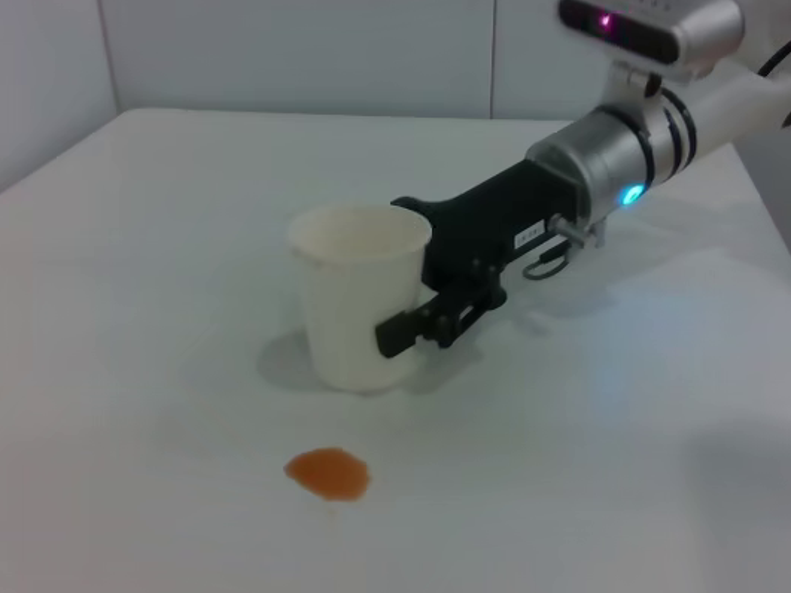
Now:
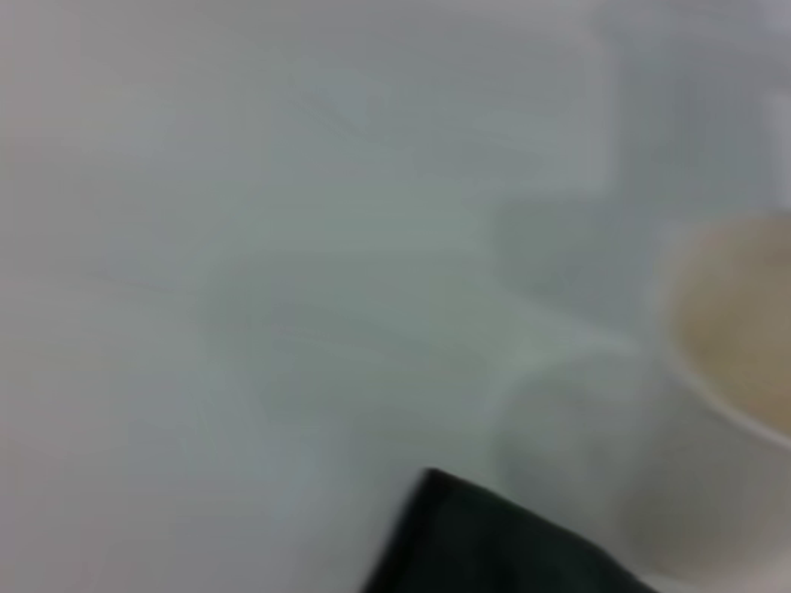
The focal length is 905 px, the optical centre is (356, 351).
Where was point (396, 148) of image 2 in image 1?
[231, 279]
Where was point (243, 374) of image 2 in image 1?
[142, 370]
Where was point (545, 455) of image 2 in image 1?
[312, 381]
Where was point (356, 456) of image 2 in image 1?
[206, 392]
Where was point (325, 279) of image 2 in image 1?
[189, 332]
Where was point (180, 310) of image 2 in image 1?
[106, 351]
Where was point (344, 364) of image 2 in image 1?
[200, 361]
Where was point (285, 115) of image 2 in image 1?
[165, 273]
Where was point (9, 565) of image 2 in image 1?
[15, 448]
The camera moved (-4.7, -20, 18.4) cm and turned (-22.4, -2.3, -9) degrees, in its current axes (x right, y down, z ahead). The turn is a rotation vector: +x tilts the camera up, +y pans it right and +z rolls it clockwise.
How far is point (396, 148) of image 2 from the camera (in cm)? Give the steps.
In image 1: (231, 279)
Lens distortion: small
Without the rotation = (231, 279) rotated by (22.4, 2.3, 9) degrees = (300, -125)
Disparity in y = -125 - 148 = -273 px
Pixels from centre = -125 - 351 = -476 px
Depth = (focal length * move down - pixels from centre * move ahead) / disparity = (905 * (-20) - (-476) * 18.4) / (-273) = (-18100 - (-8758.4)) / (-273) = -9341.6 / (-273) = 34.2 cm
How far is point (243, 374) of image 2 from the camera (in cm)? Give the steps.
In image 1: (142, 370)
Lens distortion: small
Without the rotation = (142, 370) rotated by (22.4, 2.3, 9) degrees = (194, -32)
Disparity in y = -32 - 374 = -406 px
Pixels from centre = -32 - 351 = -383 px
Depth = (focal length * move down - pixels from centre * move ahead) / disparity = (905 * (-20) - (-383) * 18.4) / (-406) = (-18100 - (-7047.2)) / (-406) = -11052.8 / (-406) = 27.2 cm
